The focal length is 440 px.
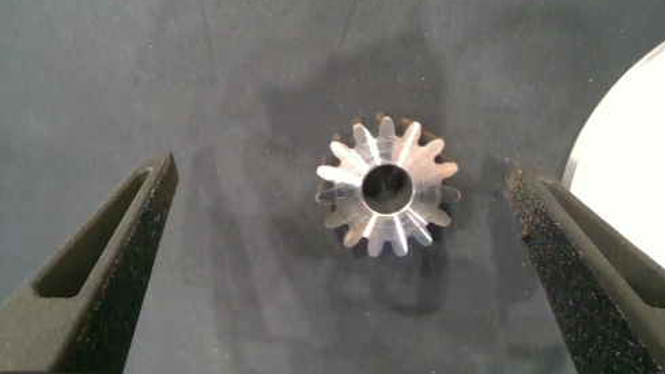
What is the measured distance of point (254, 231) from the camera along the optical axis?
0.533 ft

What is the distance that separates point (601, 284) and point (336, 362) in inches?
4.44

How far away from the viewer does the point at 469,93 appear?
0.496ft

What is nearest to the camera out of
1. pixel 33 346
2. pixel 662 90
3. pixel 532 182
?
pixel 33 346

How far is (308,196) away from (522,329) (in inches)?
3.71

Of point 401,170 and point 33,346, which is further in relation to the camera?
point 401,170

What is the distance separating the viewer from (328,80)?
0.495 ft

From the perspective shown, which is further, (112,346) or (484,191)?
(484,191)

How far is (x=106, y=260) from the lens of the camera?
81 millimetres

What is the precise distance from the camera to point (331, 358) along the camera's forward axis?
17.2cm

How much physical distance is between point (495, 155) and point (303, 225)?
0.071 m

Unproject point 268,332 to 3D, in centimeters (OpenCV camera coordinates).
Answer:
(-2.5, 5.7, 17.1)

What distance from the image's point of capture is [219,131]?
15.5cm

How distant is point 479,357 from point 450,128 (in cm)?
8.8

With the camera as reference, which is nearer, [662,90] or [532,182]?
[532,182]

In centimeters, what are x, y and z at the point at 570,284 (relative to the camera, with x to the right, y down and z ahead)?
(5.0, 2.1, 9.6)

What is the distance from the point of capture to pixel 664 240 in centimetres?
15.4

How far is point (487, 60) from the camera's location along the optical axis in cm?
14.9

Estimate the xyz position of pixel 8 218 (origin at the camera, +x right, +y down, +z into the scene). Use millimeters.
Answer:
(-127, 12, 163)

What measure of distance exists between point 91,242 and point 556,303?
0.102 m

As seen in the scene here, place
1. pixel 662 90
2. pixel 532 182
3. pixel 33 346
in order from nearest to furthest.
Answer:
pixel 33 346 < pixel 532 182 < pixel 662 90

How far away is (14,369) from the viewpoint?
0.198ft

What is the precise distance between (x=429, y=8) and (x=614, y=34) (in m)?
0.060
